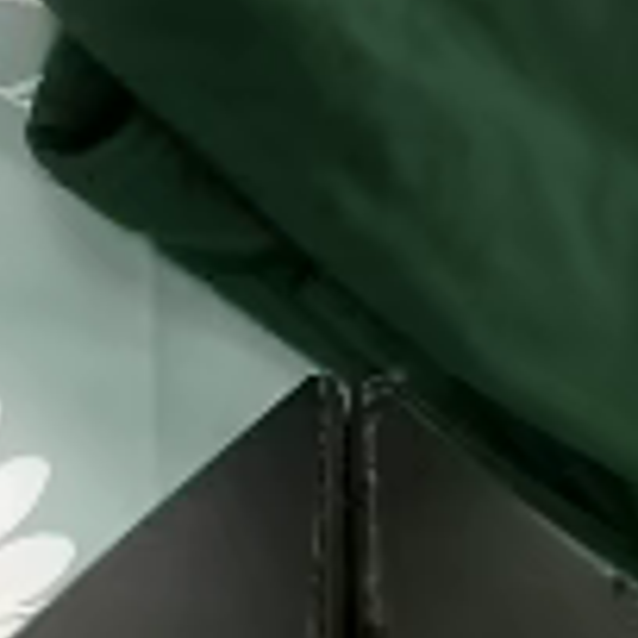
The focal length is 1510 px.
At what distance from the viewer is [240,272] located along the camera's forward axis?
0.36 m

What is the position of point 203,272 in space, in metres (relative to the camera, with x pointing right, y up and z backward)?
(-0.027, 0.011, -0.358)

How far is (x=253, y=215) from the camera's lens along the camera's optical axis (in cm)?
35.8

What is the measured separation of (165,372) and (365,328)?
5.3 cm

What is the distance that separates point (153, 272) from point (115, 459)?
0.04 m

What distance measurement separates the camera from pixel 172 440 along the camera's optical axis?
358 millimetres

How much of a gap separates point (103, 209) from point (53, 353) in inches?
1.35

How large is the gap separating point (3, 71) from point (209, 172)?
53mm

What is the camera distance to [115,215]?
344mm

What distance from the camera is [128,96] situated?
0.34m

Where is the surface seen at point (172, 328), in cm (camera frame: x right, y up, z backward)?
(-3.5, -0.2, -35.7)

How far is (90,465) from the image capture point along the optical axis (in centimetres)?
34.5

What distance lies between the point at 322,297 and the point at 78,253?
0.06 metres

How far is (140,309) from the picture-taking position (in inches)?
13.83

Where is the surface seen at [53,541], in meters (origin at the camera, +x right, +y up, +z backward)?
(-0.059, -0.049, -0.341)

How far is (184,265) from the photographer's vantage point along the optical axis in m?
0.36

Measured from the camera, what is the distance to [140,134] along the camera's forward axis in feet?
1.12

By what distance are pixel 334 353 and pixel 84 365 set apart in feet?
0.22
